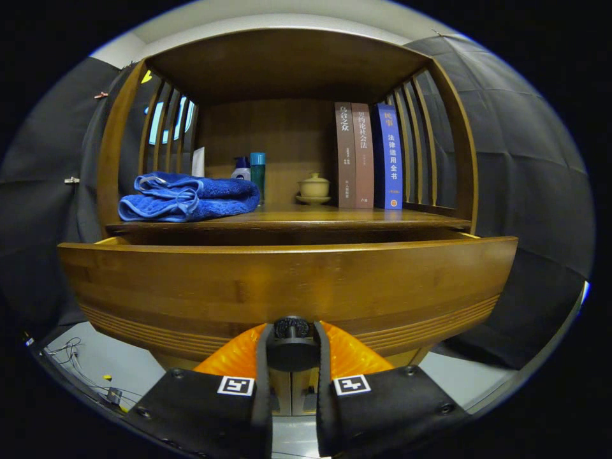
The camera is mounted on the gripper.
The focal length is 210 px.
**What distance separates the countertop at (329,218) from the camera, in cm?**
23.4 centimeters

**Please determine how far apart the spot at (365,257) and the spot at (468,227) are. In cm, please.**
22.3 centimeters

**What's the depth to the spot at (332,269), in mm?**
140 millimeters

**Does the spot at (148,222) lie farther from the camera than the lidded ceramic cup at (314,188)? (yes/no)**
No

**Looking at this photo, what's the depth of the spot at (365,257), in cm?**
14.0 centimeters

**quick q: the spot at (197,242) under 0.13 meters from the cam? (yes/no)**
No

